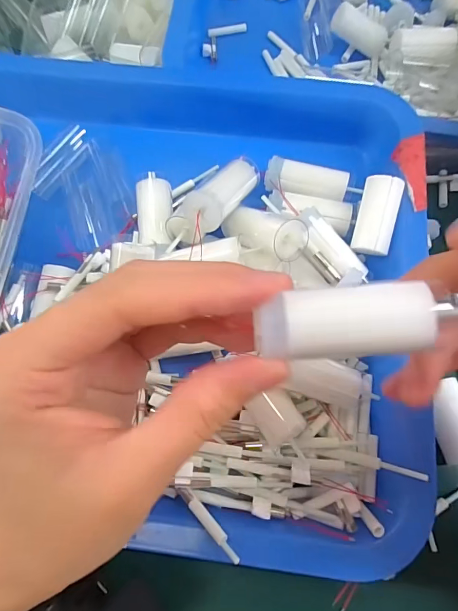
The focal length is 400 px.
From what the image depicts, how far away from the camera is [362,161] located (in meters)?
0.265

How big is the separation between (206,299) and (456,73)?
0.307 m

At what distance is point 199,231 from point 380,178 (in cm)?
10.1

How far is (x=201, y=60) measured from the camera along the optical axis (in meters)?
0.298

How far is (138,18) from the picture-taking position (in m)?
0.313

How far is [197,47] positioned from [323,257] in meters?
0.203

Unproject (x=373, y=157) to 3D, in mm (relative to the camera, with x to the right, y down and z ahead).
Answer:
(93, -95, 260)

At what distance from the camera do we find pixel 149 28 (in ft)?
1.033

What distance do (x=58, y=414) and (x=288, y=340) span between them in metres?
0.066

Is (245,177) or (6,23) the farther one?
(6,23)

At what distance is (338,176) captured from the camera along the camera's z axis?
24.0cm

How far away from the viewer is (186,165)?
10.80 inches

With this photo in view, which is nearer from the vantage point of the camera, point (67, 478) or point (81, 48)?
point (67, 478)

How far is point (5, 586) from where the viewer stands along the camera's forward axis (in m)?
0.120

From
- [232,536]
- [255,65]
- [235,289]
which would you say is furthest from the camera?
[255,65]

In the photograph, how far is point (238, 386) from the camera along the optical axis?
114 millimetres

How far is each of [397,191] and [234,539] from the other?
7.42 inches

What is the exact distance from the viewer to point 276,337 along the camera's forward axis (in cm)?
11.0

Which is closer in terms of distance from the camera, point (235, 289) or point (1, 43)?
point (235, 289)

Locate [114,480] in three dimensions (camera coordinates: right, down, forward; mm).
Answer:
(-30, 46, 107)

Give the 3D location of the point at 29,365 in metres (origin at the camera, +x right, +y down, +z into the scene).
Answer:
(-0.051, 0.015, 0.103)

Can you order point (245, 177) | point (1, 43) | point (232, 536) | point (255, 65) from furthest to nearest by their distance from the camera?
point (1, 43) > point (255, 65) > point (245, 177) > point (232, 536)

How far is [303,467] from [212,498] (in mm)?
44
